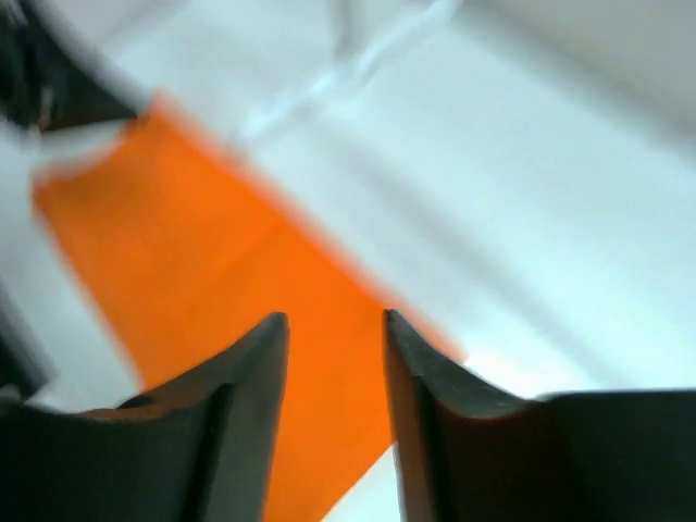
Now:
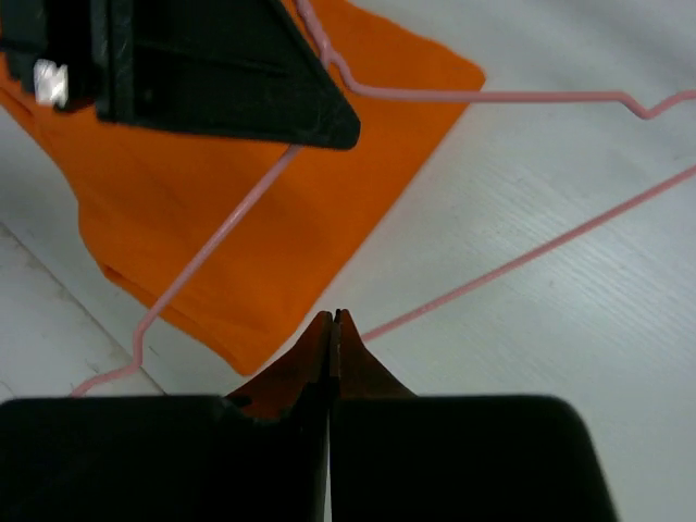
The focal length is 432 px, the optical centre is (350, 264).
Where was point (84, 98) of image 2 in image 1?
moved
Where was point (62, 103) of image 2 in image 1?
moved
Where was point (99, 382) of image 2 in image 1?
out of view
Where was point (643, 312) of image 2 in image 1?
out of view
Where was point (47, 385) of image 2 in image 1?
out of view
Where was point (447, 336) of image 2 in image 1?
out of view
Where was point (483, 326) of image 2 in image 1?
out of view
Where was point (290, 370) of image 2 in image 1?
on the gripper
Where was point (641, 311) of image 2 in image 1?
out of view
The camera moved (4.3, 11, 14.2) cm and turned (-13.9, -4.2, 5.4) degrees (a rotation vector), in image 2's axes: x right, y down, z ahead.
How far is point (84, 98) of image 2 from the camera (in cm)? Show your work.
Same point in image 1: it moved, so can't triangulate
Depth ≈ 11.7 cm
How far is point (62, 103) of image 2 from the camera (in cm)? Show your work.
Same point in image 1: it moved, so can't triangulate
Depth ≈ 10.9 cm
